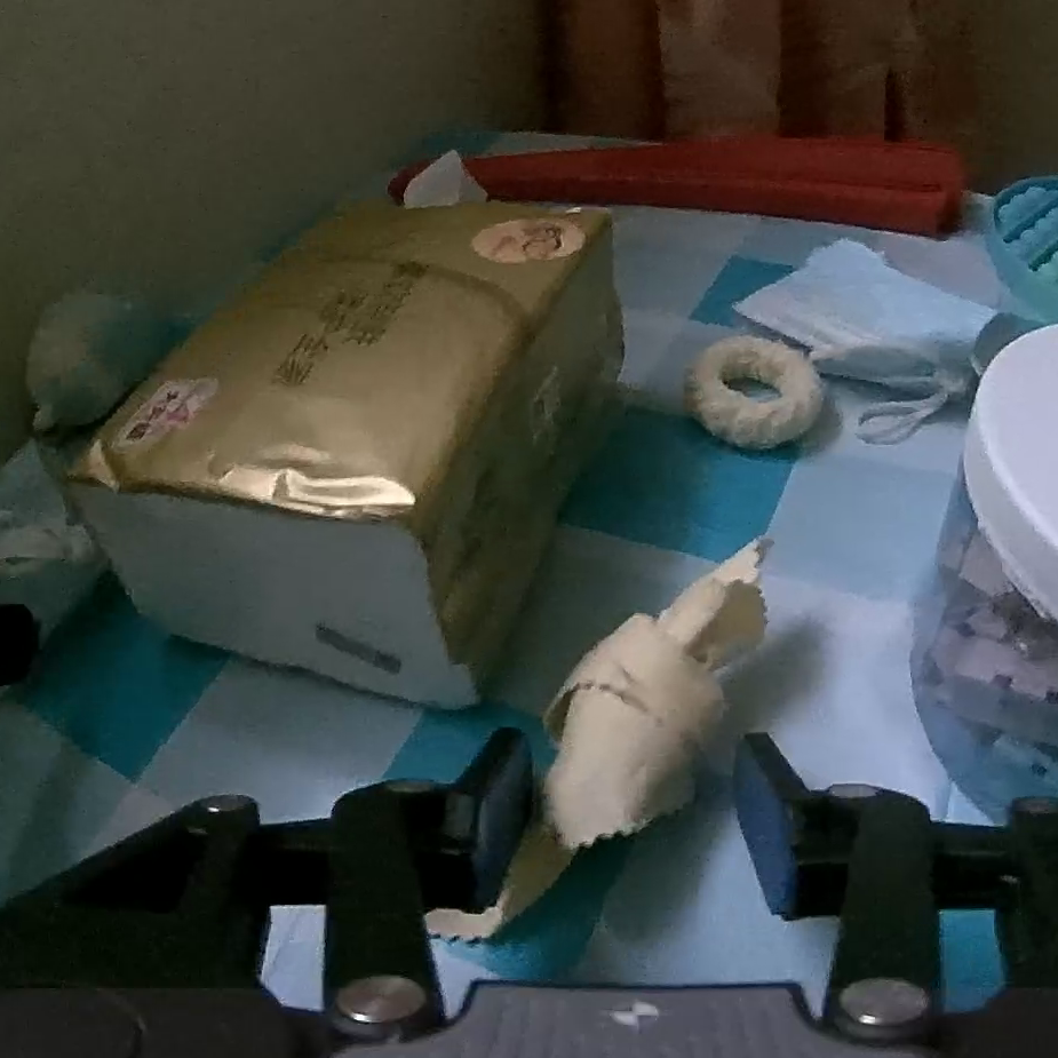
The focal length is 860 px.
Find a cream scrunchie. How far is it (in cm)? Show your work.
Pixel: (731, 413)
Edge pixels: (686, 375), (819, 411)
Size in pixels = sqrt((819 - 686)^2 + (411 - 375)^2) = 138 px
Actual size: about 4.0 cm
Depth = focal length * actual size / size in pixels = 860 * 4.0 / 138 = 24.9 cm
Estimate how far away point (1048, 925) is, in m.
0.071
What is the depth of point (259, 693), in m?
0.183
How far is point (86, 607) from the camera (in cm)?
20.2
